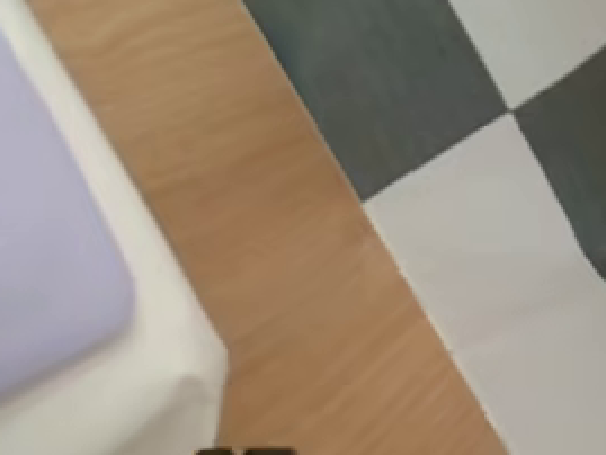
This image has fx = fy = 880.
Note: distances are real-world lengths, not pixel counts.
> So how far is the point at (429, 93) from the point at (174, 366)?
Around 18.9 centimetres, point to point.
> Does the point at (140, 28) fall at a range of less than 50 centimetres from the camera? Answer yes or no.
Yes
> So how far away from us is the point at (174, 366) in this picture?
Around 22.7 centimetres.
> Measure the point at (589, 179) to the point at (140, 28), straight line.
Straight line: 18.9 centimetres.
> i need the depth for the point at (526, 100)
Roughly 34.1 centimetres from the viewpoint.
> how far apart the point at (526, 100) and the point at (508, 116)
I get 1.0 centimetres.
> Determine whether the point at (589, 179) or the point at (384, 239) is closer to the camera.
Pretty sure it's the point at (589, 179).
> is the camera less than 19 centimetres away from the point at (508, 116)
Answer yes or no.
No
